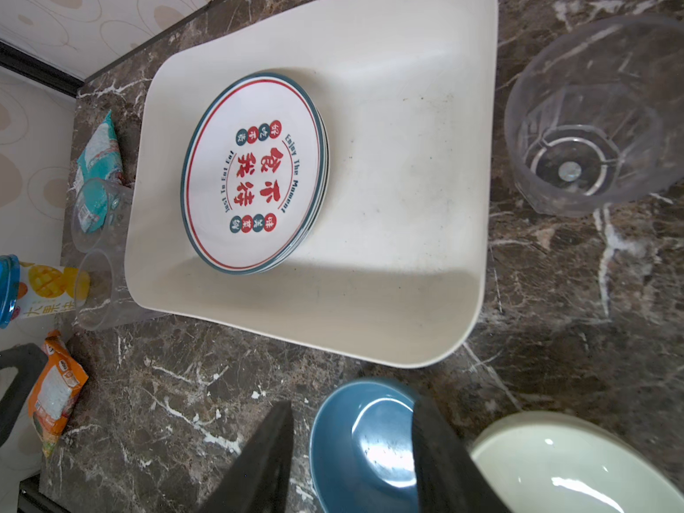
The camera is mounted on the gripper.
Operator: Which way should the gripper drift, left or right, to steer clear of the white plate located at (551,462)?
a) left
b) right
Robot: a
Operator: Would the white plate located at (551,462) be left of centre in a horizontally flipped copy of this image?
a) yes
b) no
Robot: a
